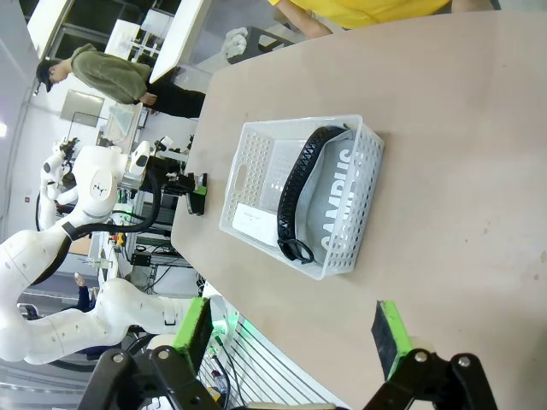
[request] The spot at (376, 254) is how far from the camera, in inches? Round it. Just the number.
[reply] 16
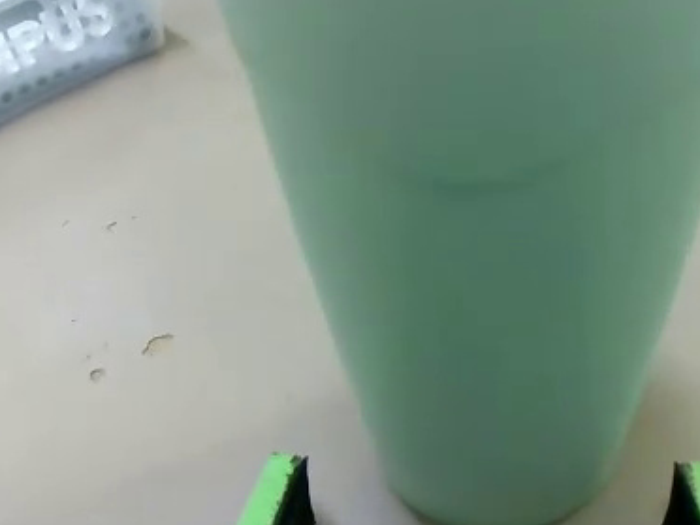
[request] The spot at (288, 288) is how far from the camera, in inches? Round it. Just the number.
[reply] 9
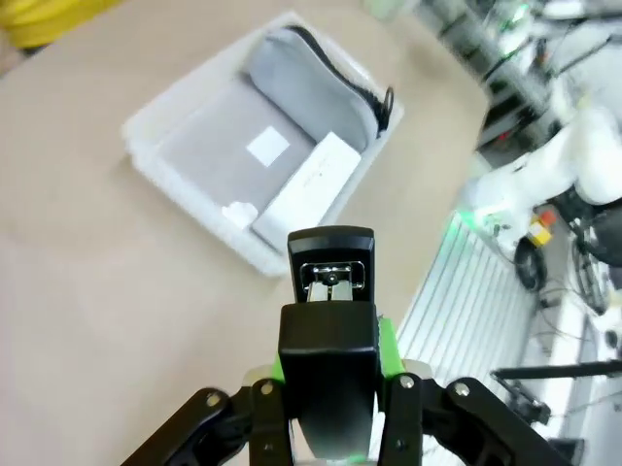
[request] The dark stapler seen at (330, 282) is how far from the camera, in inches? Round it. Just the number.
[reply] 5
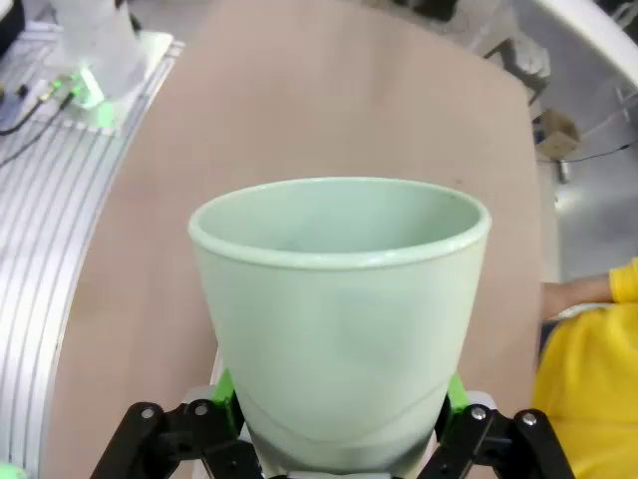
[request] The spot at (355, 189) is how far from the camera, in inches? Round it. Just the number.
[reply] 5
